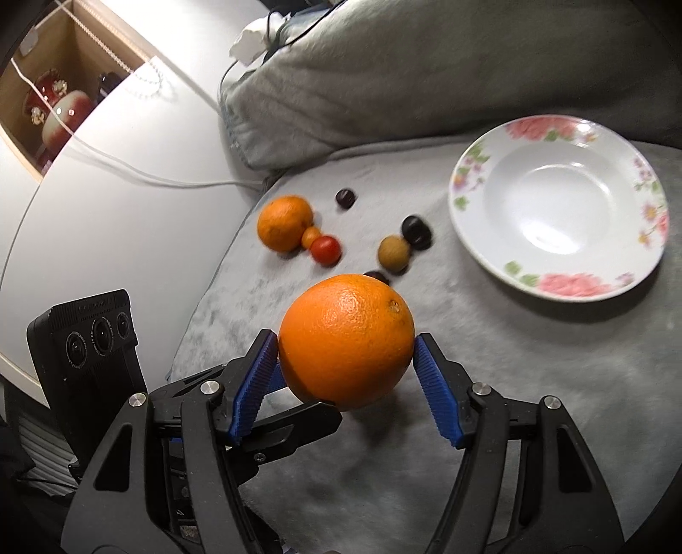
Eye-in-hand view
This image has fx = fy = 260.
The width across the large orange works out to 5.9 cm.
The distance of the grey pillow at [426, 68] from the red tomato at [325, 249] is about 20.9 cm.
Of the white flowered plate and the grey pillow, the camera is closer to the white flowered plate.
